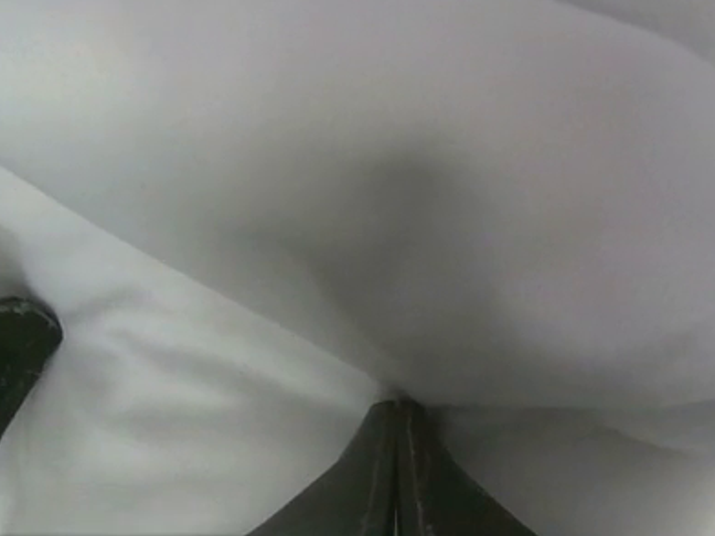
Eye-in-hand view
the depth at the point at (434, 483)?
Roughly 9.5 cm.
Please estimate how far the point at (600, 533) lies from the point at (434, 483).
Roughly 6.2 cm.
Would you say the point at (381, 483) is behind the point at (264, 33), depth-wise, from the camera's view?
No.
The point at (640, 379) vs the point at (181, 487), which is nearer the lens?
The point at (640, 379).
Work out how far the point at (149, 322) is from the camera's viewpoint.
Roughly 15.5 cm.
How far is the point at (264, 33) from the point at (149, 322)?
Roughly 6.4 cm.
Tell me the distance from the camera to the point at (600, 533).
Roughly 13.7 cm.
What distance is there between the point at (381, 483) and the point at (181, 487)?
Roughly 8.0 cm.
